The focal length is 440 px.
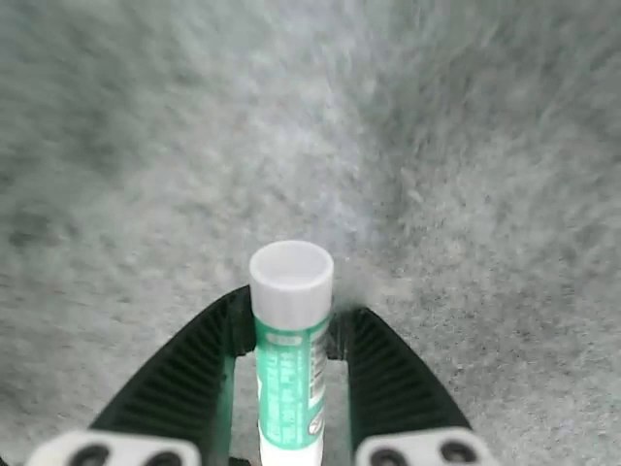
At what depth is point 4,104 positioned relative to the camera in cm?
16.9

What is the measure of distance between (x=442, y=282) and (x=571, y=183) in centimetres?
6.7

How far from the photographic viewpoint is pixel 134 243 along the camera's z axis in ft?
0.650

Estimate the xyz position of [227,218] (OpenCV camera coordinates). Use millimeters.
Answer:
(-41, -6, 192)

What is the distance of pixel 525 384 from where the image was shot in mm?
233

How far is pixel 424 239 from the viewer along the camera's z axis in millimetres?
195

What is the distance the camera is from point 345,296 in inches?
8.28

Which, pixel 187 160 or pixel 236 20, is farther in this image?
pixel 187 160

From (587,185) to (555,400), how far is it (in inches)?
4.92

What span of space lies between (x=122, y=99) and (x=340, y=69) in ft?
0.274

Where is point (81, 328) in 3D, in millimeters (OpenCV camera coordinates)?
(-121, 48, 222)

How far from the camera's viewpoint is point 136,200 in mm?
188

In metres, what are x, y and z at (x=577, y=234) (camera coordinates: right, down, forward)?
(0.112, 0.000, 0.192)

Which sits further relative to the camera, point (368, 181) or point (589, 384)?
point (589, 384)

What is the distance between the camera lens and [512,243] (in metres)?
0.195

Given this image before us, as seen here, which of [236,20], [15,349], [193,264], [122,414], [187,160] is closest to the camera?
[122,414]

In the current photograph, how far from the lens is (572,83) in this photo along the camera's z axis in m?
0.162

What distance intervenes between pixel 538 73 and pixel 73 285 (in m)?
0.220

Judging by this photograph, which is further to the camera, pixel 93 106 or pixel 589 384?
pixel 589 384

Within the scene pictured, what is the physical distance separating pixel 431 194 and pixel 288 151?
6.2 cm

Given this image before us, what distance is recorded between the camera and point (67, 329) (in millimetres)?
222

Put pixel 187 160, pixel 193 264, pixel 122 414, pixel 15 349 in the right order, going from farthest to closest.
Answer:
pixel 15 349 → pixel 193 264 → pixel 187 160 → pixel 122 414

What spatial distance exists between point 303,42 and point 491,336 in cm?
16.3
